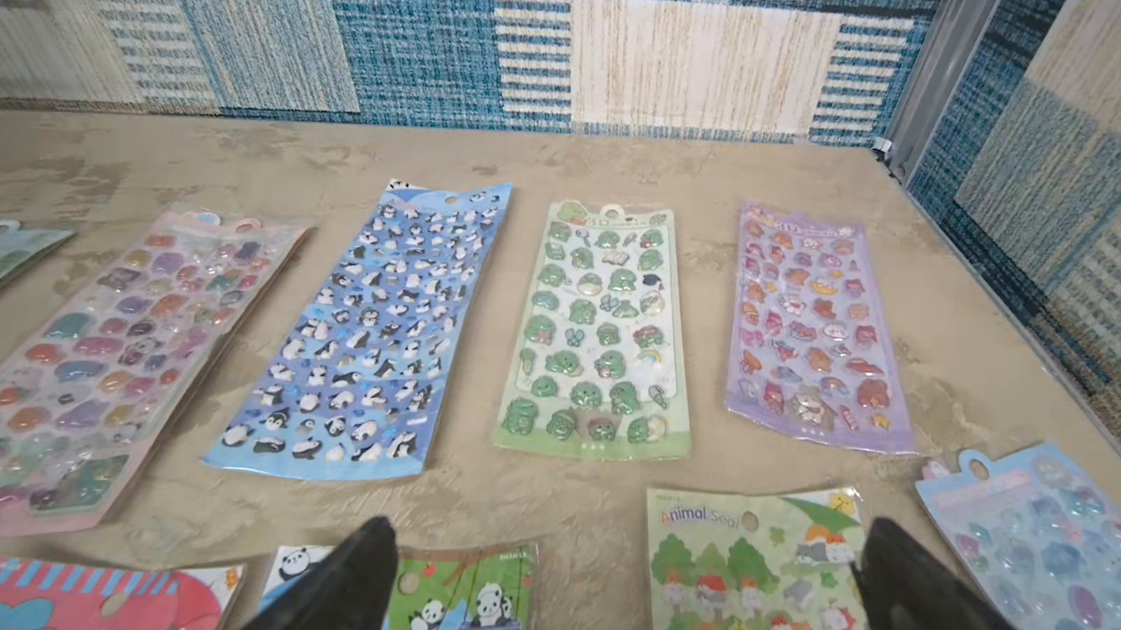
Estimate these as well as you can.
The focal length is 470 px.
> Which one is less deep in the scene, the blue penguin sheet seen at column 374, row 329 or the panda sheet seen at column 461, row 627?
The panda sheet
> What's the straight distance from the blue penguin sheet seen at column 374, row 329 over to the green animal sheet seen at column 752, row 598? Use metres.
0.235 m
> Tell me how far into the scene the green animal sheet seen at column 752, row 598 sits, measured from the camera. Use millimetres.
192 mm
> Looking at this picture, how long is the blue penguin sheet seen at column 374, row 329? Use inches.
9.0 in
